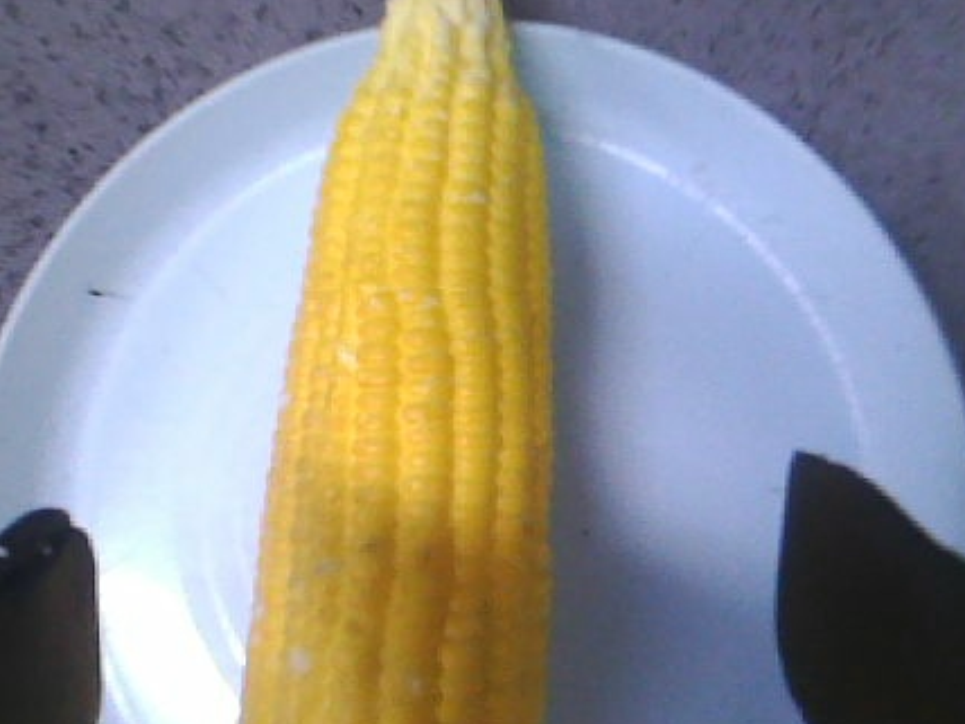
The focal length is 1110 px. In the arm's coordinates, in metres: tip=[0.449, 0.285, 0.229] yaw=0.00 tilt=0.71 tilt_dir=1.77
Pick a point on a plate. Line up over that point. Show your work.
Plate: pixel (742, 321)
Where the gripper would land: (515, 608)
Offset right in the image ≈ 0.043 m
Offset up in the image ≈ 0.053 m
Image right, in the arm's axes = (cos(yaw), sin(yaw)) = (cos(0.00), sin(0.00)) = (1.000, 0.000)
Image up, in the arm's axes = (-sin(yaw), cos(yaw)) = (0.000, 1.000)
Move = offset right × image right + offset up × image up = 0.043 × (1.000, 0.000) + 0.053 × (0.000, 1.000) = (0.043, 0.053) m
Target = tip + move = (0.449, 0.285) + (0.043, 0.053) = (0.492, 0.338) m
Length of the move = √(0.043² + 0.053²) = 0.068 m
Lined up to begin with (within 0.02 m)? 0.068 ≥ 0.02, so no
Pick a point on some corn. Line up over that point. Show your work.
Corn: pixel (393, 709)
Where the gripper would land: (515, 608)
Offset right in the image ≈ -0.018 m
Offset up in the image ≈ -0.014 m
Image right, in the arm's axes = (cos(yaw), sin(yaw)) = (cos(0.00), sin(0.00)) = (1.000, 0.000)
Image up, in the arm's axes = (-sin(yaw), cos(yaw)) = (0.000, 1.000)
Move = offset right × image right + offset up × image up = -0.018 × (1.000, 0.000) + (-0.014) × (0.000, 1.000) = (-0.018, -0.014) m
Target = tip + move = (0.449, 0.285) + (-0.018, -0.014) = (0.431, 0.271) m
Length of the move = √((-0.018)² + (-0.014)²) = 0.023 m
Lined up to begin with (within 0.02 m)? 0.023 ≥ 0.02, so no
